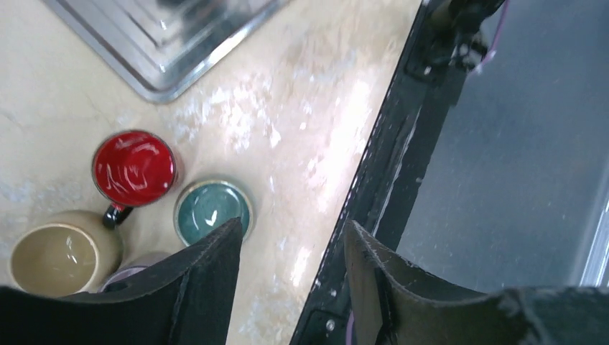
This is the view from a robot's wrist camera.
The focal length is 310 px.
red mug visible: yep
